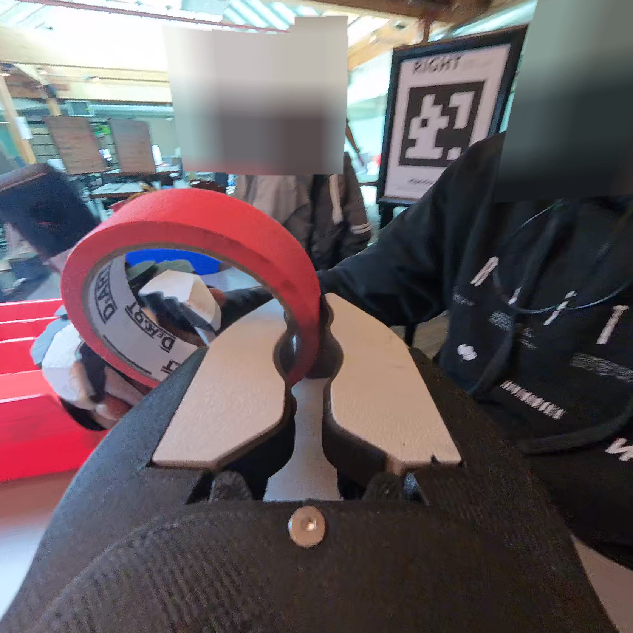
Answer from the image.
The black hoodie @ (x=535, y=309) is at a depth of 29 centimetres.
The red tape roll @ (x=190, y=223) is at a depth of 9 centimetres.
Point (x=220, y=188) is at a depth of 236 centimetres.
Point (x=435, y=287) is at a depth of 41 centimetres.
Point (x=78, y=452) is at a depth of 28 centimetres.
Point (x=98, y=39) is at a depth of 444 centimetres.
